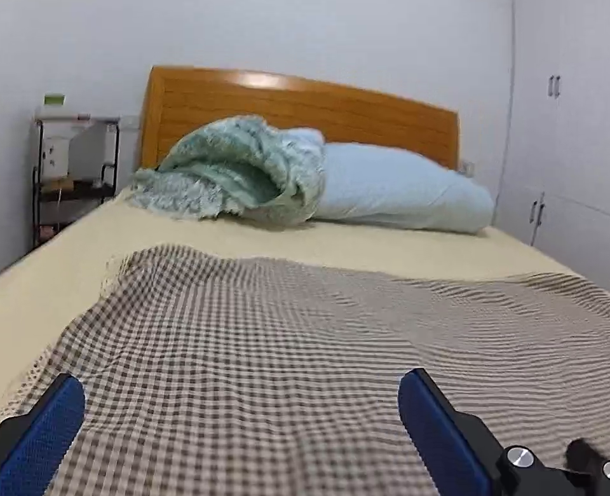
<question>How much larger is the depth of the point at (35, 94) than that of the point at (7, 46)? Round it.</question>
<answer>~0.3 m.</answer>
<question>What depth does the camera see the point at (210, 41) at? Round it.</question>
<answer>~1.7 m.</answer>
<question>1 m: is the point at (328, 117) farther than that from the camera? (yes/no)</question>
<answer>Yes.</answer>
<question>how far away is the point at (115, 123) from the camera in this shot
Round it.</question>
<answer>~1.6 m.</answer>
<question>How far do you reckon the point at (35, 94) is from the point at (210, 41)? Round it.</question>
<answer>~0.9 m.</answer>
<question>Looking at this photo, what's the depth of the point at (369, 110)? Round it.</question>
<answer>~1.9 m.</answer>
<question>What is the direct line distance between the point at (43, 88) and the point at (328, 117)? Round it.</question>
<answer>~1.4 m.</answer>
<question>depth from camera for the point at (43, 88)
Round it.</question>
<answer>~1.5 m.</answer>
